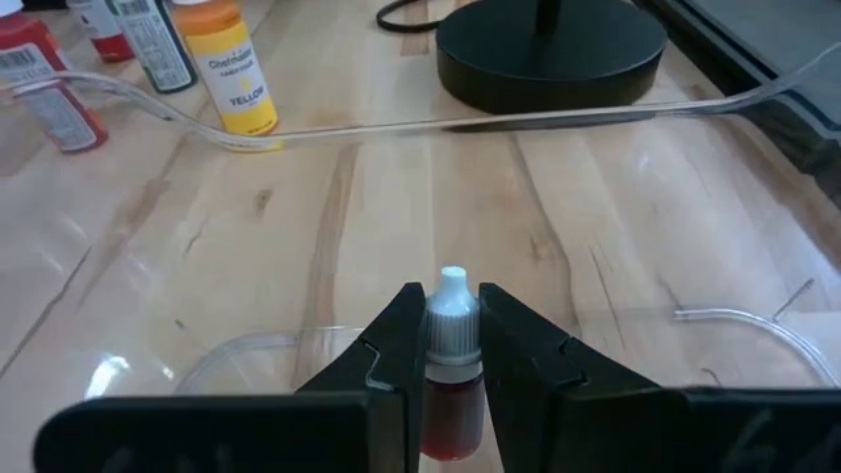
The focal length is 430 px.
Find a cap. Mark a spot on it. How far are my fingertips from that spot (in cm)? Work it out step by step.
Where the fingertips would meet: at (459, 308), depth ~ 10.9 cm
Cap: at (454, 350), depth ~ 9.7 cm
Forward = object depth - fingertip depth = 9.7 - 10.9 = -1.2 cm
Right of the fingertips ~ -0.2 cm
Down from the fingertips ~ 0.8 cm
Distance = sqrt(forward**2 + right**2 + down**2) = sqrt((-1.2)**2 + (-0.2)**2 + 0.8**2) = 1.5 cm
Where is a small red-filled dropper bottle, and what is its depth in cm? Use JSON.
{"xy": [454, 405], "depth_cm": 10.0}
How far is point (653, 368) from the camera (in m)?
0.15
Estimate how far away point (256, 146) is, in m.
0.27
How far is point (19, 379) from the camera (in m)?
0.17
